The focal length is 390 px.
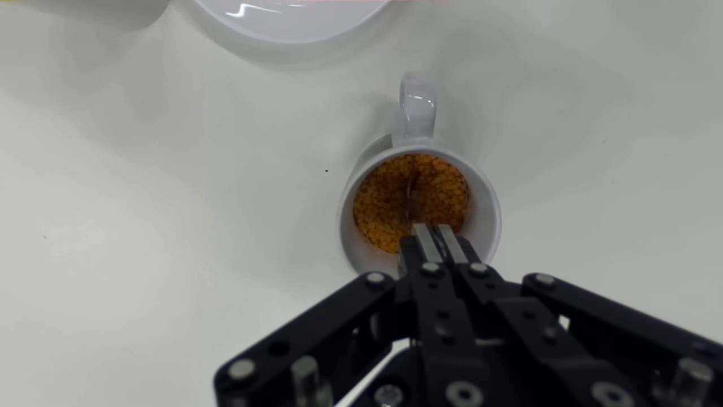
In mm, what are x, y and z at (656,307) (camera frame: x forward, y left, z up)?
(321, -249, -87)

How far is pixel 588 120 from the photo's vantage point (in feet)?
0.933

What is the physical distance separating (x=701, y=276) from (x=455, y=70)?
0.259 meters

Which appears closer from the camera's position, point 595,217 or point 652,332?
point 652,332

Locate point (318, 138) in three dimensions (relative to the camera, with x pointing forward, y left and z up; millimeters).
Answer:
(300, 29, 50)

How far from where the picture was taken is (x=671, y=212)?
0.980ft

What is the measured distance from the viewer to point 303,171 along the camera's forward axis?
309 millimetres

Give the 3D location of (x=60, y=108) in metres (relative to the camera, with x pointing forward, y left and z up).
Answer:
(0.306, 0.234, 0.074)

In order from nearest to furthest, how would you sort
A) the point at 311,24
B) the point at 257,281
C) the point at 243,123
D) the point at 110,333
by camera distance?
the point at 311,24, the point at 243,123, the point at 257,281, the point at 110,333

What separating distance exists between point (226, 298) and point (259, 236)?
6.8cm

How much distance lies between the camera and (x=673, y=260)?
1.014ft

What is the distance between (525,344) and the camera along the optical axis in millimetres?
85

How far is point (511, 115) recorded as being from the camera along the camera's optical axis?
287 mm

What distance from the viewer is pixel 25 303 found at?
14.02 inches

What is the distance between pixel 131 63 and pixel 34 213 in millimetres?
161

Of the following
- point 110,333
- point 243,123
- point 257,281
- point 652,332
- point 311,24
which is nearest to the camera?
point 652,332

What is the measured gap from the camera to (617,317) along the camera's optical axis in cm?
10.3

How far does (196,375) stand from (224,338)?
0.052 meters

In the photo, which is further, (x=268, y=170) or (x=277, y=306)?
(x=277, y=306)

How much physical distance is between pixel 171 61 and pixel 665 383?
1.074ft

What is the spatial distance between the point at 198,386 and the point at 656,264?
1.367 ft

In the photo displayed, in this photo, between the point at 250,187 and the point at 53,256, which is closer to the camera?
the point at 250,187

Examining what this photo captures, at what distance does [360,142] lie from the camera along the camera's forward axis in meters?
0.299
